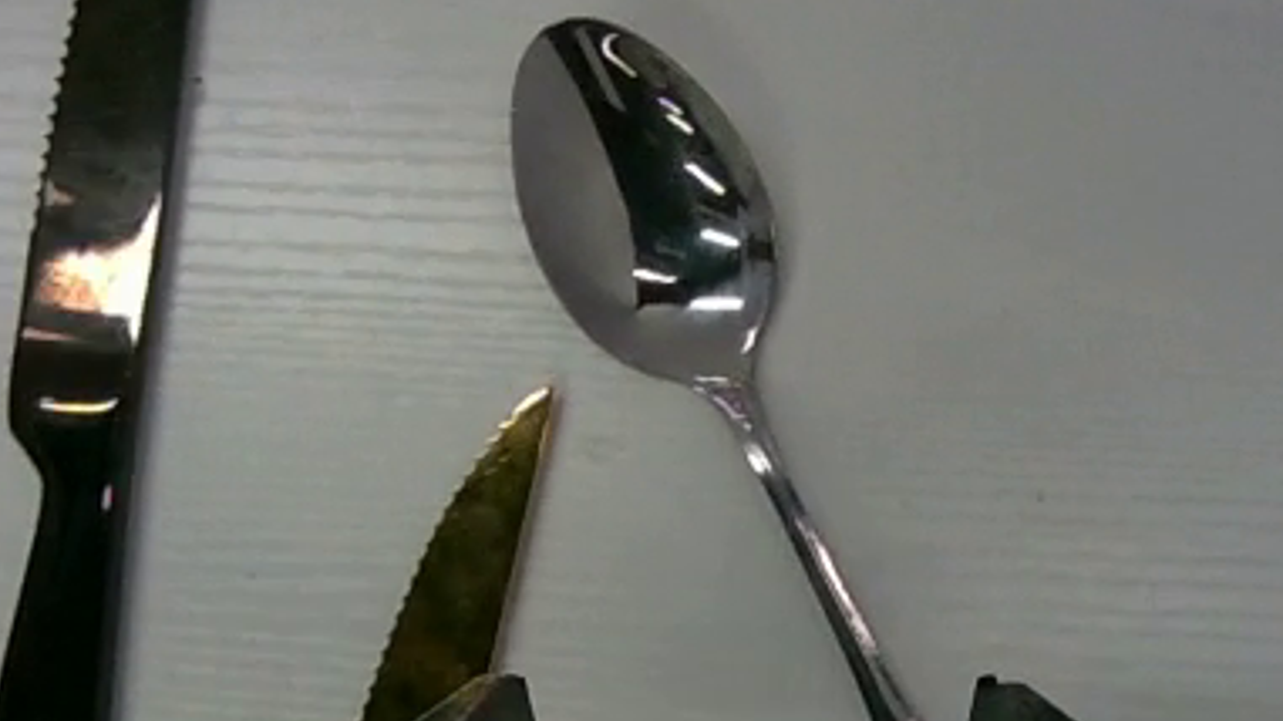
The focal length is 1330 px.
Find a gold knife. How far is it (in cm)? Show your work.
Position in the image: (459, 564)
Endpoints: (418, 560), (506, 594)
Apparent size = sqrt((506 - 418)^2 + (594 - 560)^2) = 94 px
Physical size: about 1.4 cm
Depth = focal length * physical size / apparent size = 1330 * 1.4 / 94 = 19.8 cm
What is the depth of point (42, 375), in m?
0.201
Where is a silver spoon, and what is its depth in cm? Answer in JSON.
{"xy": [722, 362], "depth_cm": 19.9}
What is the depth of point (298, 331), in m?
0.203
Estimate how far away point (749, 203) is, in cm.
19.3
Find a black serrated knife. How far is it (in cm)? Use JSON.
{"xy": [82, 362], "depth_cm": 20.1}
